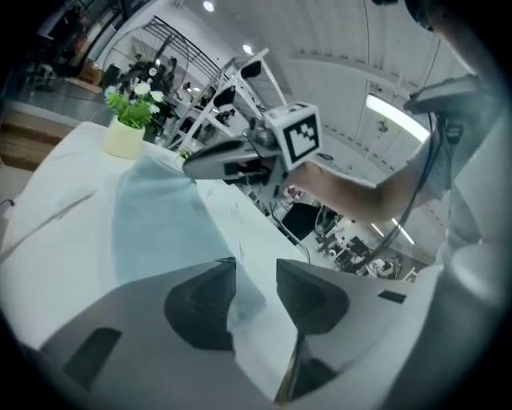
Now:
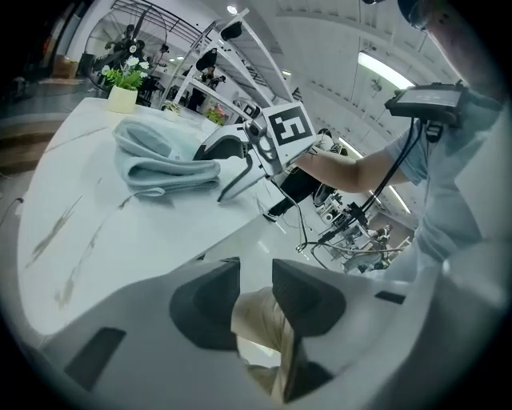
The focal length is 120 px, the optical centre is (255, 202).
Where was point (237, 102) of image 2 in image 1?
hidden
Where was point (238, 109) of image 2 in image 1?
hidden
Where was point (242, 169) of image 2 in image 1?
[266, 240]
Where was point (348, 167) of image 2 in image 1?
moved
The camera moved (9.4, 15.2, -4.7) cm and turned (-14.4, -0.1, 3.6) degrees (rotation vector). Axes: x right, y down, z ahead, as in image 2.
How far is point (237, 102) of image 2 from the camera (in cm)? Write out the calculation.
In image 1: hidden, so can't triangulate
Depth by eye: about 156.3 cm
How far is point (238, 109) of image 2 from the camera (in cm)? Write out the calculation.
In image 1: hidden, so can't triangulate
Depth by eye: about 143.3 cm
